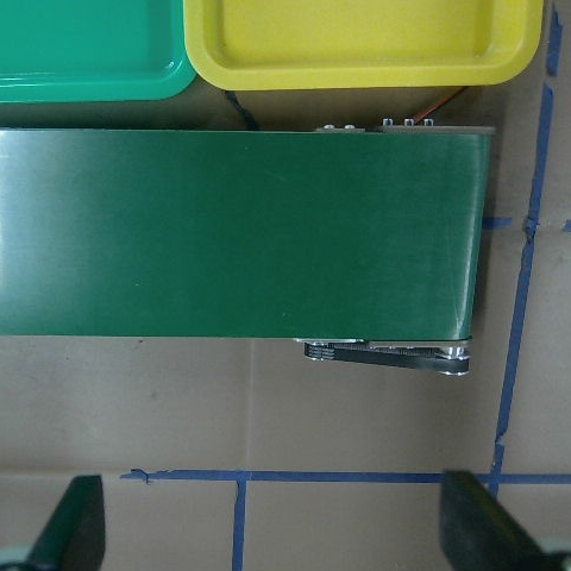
The along-axis distance from the fingertips to the yellow tray at x=245, y=44 works out to 288 millimetres.
